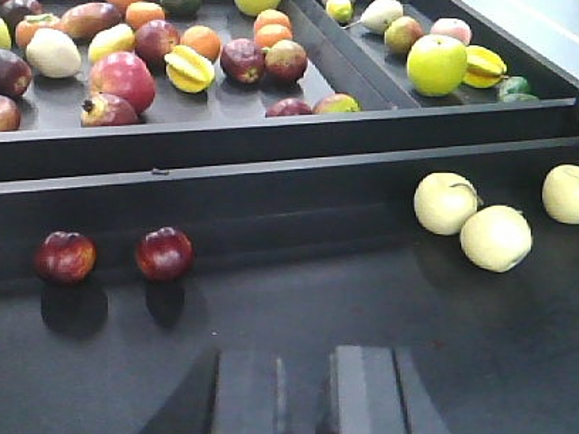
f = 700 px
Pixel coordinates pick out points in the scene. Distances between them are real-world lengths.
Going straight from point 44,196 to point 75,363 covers 220 mm.
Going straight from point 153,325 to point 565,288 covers 490 mm.
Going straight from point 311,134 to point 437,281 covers 295 mm.
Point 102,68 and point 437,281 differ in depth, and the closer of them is point 437,281.
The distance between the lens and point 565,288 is 843 mm.
